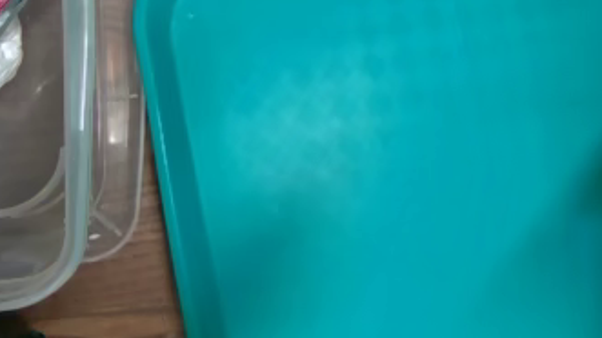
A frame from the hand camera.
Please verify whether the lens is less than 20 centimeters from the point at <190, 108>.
no
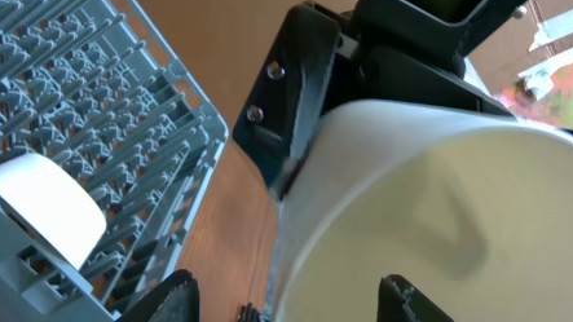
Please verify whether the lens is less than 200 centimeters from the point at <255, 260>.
yes
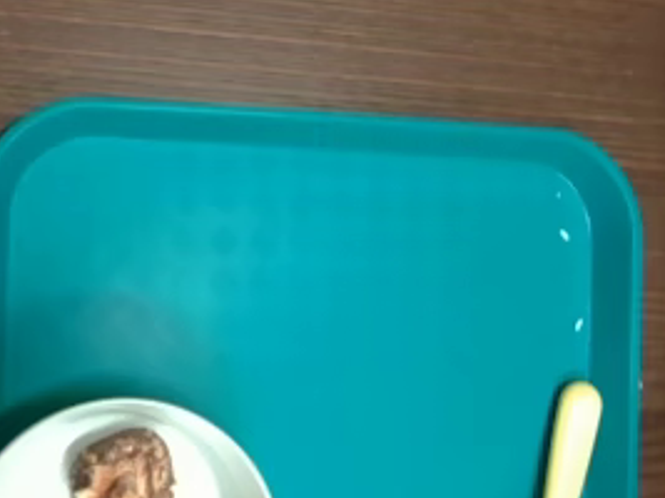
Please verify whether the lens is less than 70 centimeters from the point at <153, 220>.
yes
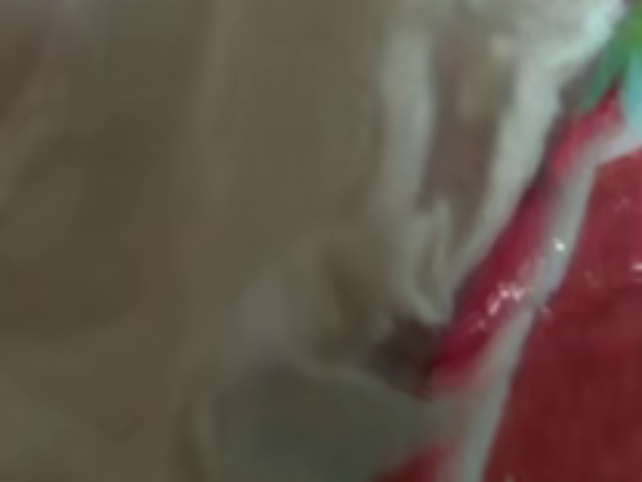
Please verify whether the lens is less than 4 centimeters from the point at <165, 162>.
no
